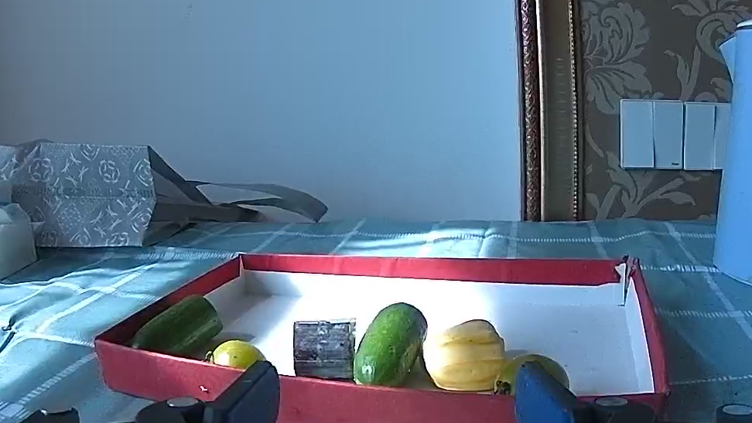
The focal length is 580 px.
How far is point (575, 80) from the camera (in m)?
0.69
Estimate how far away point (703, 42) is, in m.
0.65
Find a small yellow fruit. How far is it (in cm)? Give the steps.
Position in the image: (465, 356)
Opposite edges: (424, 355), (504, 355)
Size in the image = 504 - 424 = 80 px
True size ≈ 4.4 cm
Distance = focal length · true size / size in the image = 580 · 4.4 / 80 = 31.9 cm
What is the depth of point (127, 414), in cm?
29.0
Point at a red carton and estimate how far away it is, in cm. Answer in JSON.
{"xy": [586, 314], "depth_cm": 38.6}
